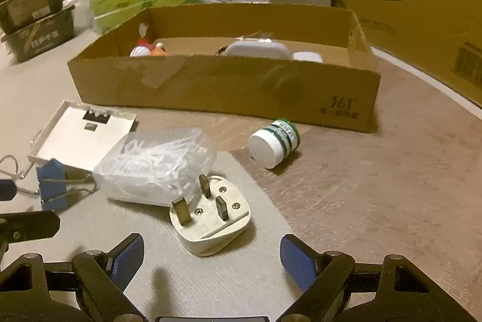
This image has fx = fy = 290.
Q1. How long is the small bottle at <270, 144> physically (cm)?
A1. 4.2cm

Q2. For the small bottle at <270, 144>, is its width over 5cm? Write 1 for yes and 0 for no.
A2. 0

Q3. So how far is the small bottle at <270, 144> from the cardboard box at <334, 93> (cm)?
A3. 8.0cm

